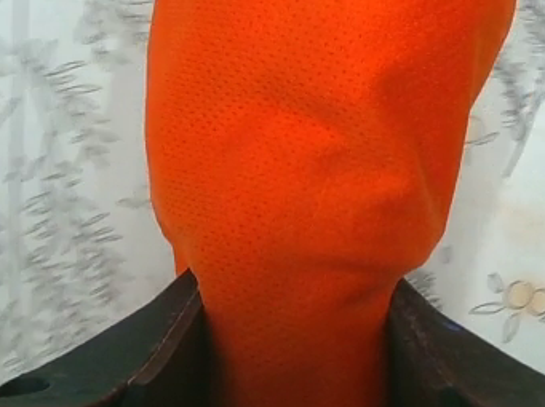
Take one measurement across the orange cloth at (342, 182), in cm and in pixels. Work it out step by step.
True size ≈ 5.8 cm
Edge pixels: (147, 149), (449, 201)
Apparent size = √((449 - 147)² + (201 - 149)²) = 306 px
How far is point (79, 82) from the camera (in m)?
0.196
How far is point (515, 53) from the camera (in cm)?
19.8
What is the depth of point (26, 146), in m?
0.199
